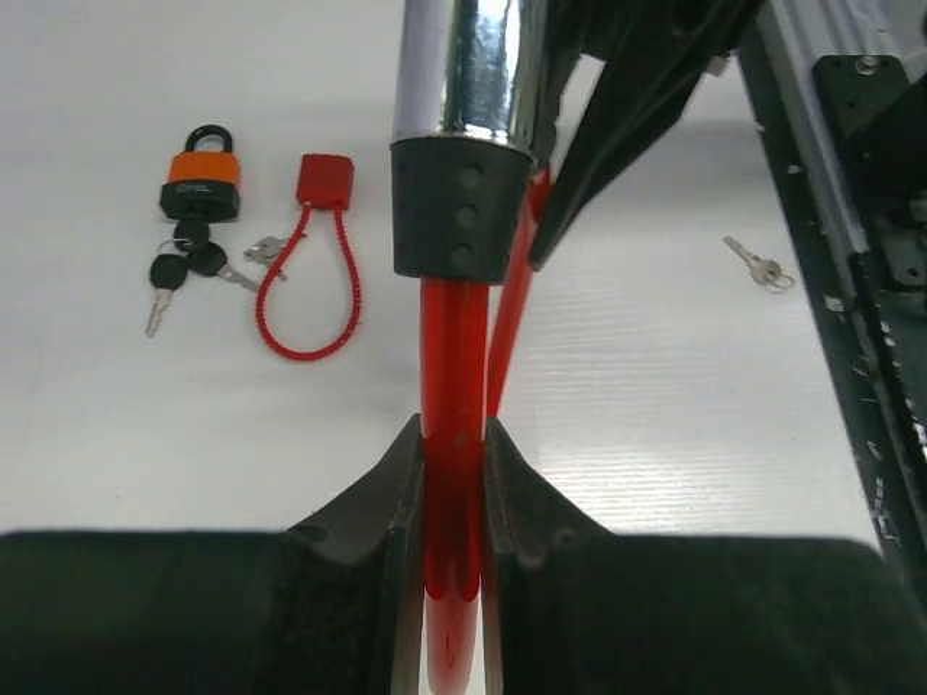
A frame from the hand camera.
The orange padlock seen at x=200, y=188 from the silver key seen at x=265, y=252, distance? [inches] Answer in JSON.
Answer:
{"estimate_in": 2.1}
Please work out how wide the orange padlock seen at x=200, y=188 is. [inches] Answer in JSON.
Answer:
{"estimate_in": 1.7}
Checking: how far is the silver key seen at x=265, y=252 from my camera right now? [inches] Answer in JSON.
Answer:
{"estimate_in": 14.2}
